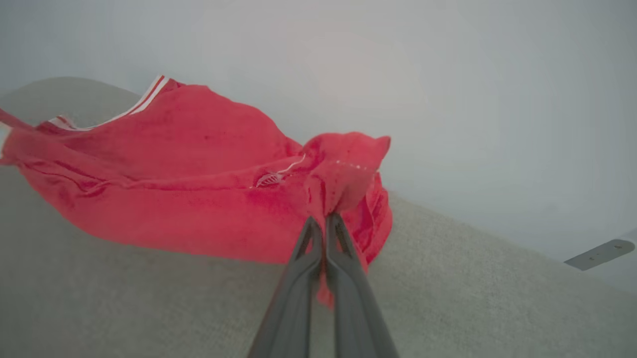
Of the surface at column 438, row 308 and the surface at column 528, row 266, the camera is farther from the surface at column 528, row 266.
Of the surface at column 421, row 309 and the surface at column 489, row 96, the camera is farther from the surface at column 489, row 96.
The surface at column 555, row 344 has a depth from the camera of 8.4 inches.
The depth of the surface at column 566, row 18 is 8.3 inches.
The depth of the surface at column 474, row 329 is 8.4 inches.
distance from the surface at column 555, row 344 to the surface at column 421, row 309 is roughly 5.2 inches
